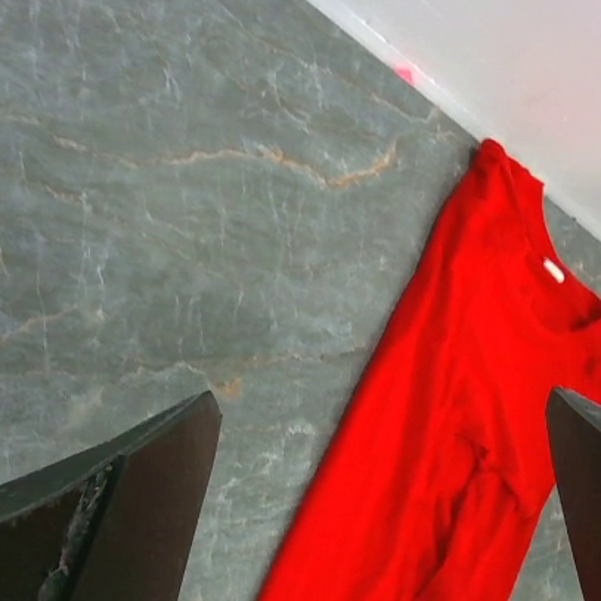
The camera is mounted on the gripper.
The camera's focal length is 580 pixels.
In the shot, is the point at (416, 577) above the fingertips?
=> No.
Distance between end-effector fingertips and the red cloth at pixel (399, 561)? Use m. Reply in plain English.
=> The red cloth lies roughly 0.293 meters from the fingertips.
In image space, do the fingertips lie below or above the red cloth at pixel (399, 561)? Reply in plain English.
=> In the shot, the fingertips are above the red cloth at pixel (399, 561).
